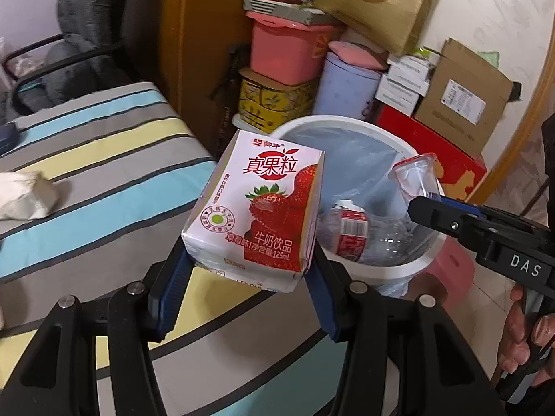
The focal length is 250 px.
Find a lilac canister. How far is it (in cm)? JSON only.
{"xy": [347, 88], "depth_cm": 65.1}
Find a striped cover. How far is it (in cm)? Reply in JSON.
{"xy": [129, 171], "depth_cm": 24.2}
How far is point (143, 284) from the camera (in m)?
0.076
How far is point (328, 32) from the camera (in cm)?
64.7
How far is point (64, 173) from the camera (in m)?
0.225
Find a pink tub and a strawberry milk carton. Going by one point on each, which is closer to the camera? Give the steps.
Pink tub: pixel (287, 50), depth ~ 63.8 cm
Strawberry milk carton: pixel (249, 229), depth ~ 9.7 cm
Comparison: 9.7 < 63.8
Closer: strawberry milk carton
